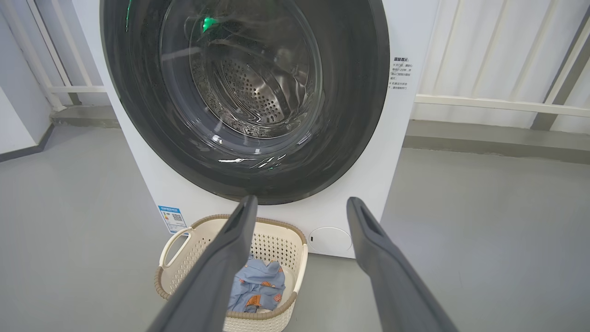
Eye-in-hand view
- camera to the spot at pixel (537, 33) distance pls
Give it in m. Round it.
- 0.96 m
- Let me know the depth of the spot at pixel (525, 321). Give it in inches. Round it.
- 18 in
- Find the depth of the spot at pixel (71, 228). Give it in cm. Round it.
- 72 cm
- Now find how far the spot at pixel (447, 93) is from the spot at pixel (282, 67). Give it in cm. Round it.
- 113 cm
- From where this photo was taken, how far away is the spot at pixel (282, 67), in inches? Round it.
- 17 in
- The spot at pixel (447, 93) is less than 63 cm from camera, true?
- nope
